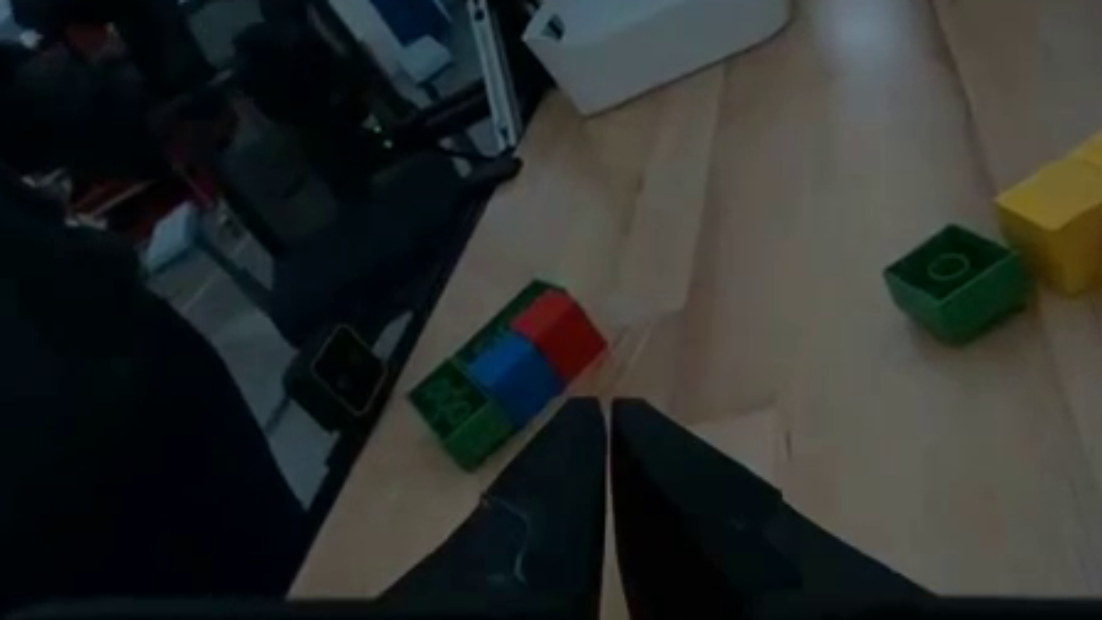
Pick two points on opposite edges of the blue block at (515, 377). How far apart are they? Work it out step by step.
Actual size ≈ 3.0 cm
Edge pixels: (494, 399), (540, 354)
Size in the image = √((540 − 494)² + (399 − 354)²) = 64 px
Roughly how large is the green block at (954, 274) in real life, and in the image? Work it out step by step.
Actual size ≈ 3.7 cm
Edge pixels: (929, 238), (989, 325)
Size in the image = √((989 − 929)² + (325 − 238)²) = 106 px
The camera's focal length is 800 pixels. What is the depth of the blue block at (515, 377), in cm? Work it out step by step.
Distance = focal length × actual size / size in the image = 800 × 3.0 / 64 = 37.5 cm
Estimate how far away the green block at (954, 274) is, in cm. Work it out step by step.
Distance = focal length × actual size / size in the image = 800 × 3.7 / 106 = 27.9 cm
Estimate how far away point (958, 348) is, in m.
0.279
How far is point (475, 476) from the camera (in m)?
0.376
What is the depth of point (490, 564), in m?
0.062
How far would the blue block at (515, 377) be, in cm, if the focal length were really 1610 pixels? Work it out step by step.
Distance = focal length × actual size / size in the image = 1610 × 3.0 / 64 = 75.5 cm
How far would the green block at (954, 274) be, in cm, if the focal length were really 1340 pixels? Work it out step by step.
Distance = focal length × actual size / size in the image = 1340 × 3.7 / 106 = 46.8 cm
